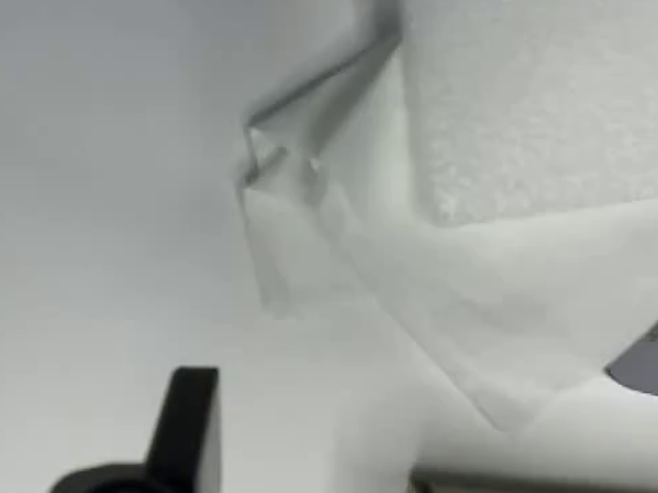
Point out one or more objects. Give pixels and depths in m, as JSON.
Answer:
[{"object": "napkin", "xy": [530, 295], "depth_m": 0.299}]

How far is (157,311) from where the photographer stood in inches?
11.36

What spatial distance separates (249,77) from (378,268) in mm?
67

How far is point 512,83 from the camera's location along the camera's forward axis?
0.944 ft

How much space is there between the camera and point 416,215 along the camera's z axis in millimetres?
291

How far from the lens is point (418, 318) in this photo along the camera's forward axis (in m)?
0.297

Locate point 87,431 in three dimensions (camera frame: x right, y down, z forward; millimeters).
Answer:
(-72, 55, 290)

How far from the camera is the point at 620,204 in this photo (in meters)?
0.296

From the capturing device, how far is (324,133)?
0.938 ft

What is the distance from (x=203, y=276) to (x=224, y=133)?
1.65 inches

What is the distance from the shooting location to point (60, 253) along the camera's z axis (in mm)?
284

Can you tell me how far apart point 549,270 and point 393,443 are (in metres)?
0.070

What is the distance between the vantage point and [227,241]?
0.947ft

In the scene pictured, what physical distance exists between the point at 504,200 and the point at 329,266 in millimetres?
55

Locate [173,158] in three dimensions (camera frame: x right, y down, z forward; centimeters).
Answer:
(-4.5, -2.5, 28.4)
